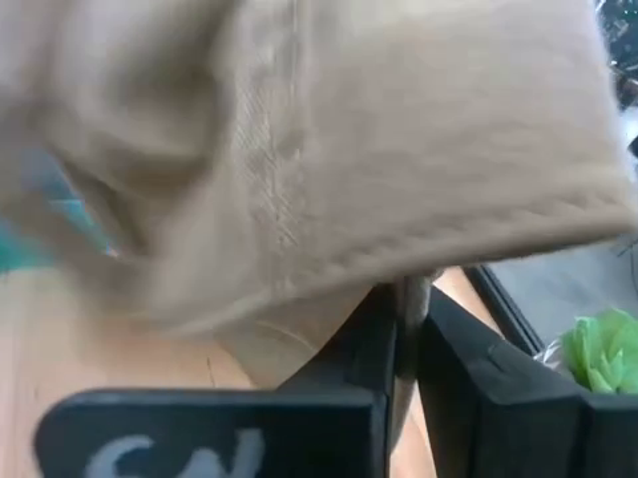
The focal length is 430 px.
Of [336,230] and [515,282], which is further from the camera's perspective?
[515,282]

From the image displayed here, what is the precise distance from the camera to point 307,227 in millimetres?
72

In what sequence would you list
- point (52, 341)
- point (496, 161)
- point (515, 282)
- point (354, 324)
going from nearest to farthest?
point (496, 161)
point (354, 324)
point (52, 341)
point (515, 282)

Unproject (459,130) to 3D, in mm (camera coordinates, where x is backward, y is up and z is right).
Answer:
(-61, 16, 21)

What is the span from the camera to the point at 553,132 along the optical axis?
0.058 m

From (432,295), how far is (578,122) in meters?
0.047

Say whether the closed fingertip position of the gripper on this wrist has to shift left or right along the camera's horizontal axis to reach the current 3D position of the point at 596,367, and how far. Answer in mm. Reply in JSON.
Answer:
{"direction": "right", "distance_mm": 158}

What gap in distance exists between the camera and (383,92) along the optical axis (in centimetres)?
6.6

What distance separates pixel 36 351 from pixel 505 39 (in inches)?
12.84

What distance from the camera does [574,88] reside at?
0.059 m

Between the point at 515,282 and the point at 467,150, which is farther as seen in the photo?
the point at 515,282

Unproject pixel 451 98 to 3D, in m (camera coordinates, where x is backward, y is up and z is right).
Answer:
(-0.062, 0.021, 0.020)

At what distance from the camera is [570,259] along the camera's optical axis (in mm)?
2458

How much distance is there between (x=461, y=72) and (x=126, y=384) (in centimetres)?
30.2

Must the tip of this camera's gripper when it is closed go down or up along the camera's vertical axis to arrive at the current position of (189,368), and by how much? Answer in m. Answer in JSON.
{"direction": "down", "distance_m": 0.076}

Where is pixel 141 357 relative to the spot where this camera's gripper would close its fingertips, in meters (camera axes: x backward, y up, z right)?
(-0.206, -0.066, -0.144)

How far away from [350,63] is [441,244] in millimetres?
32

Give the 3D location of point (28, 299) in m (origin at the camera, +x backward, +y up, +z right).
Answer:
(-0.315, -0.042, -0.199)

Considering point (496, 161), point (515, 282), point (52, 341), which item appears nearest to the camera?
point (496, 161)

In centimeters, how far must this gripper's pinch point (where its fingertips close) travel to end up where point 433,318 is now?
2.5

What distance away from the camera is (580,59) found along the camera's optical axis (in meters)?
0.060

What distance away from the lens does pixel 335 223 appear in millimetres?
69

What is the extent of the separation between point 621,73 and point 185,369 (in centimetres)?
365.9

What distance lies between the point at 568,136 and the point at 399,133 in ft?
0.079

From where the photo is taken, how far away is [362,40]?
0.221 feet

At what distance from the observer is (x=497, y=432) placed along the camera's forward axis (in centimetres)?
5.4

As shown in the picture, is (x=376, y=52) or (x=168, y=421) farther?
(x=376, y=52)
